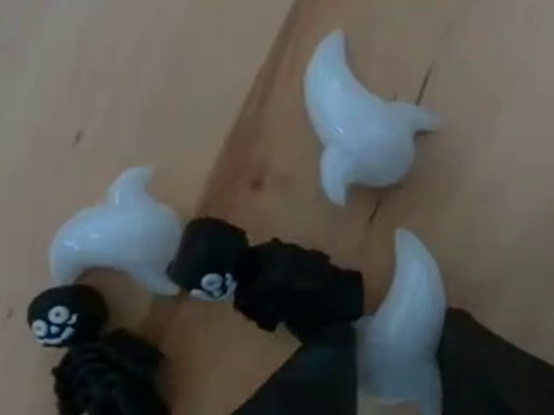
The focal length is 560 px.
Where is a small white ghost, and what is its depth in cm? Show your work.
Pixel: (403, 328)
Edge pixels: (399, 402), (404, 232)
Size in the image = √((404 - 399)² + (402 - 232)²) = 170 px
Physical size ≈ 3.0 cm
Distance = focal length × physical size / size in the image = 560 × 3.0 / 170 = 9.9 cm
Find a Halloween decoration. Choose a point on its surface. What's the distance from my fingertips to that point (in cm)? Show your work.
Where the fingertips would meet: pixel (407, 341), depth ≈ 11.0 cm
Halloween decoration: pixel (369, 126), depth ≈ 9.9 cm
Forward = object depth - fingertip depth = 9.9 - 11.0 = -1.1 cm
Right of the fingertips ≈ -0.8 cm
Down from the fingertips ≈ -4.0 cm
Distance = √(forward² + right² + down²) = √((-1.1)² + (-0.8)² + (-4.0)²) = 4.2 cm
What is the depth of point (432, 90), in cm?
10.5
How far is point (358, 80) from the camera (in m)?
0.11
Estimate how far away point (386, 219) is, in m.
0.11
